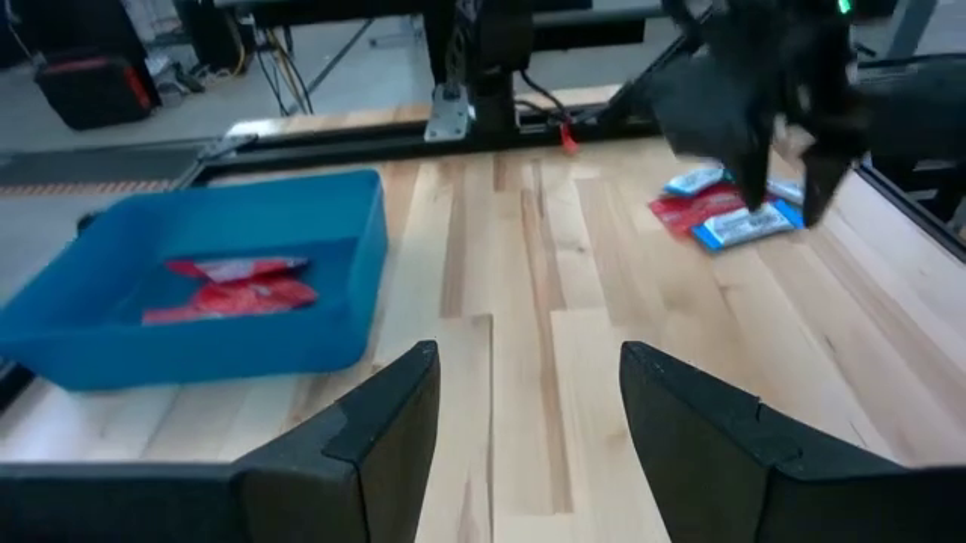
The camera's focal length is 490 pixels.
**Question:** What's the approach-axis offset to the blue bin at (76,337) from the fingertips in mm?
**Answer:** 184 millimetres

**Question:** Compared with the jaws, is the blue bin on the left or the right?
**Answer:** Left

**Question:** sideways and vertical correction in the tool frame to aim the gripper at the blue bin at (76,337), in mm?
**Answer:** 278 millimetres left, 89 millimetres down

